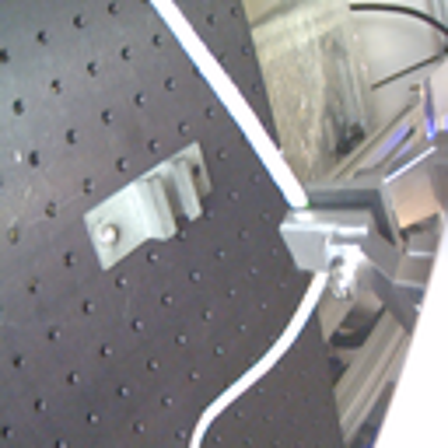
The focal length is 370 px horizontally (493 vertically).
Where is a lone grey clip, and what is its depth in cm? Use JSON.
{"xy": [148, 208], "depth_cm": 22.0}
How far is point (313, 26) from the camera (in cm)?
53.0
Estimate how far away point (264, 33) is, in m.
0.48
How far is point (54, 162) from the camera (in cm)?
19.8
